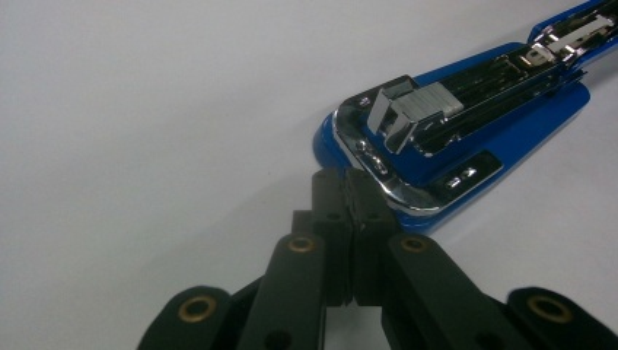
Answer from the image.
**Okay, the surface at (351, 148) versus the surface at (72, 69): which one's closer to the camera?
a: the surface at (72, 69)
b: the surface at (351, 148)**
b

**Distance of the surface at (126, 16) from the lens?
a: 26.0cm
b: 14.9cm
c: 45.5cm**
b

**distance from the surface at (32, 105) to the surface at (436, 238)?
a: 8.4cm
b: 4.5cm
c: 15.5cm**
c

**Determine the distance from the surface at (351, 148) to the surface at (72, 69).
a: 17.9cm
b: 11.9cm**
b

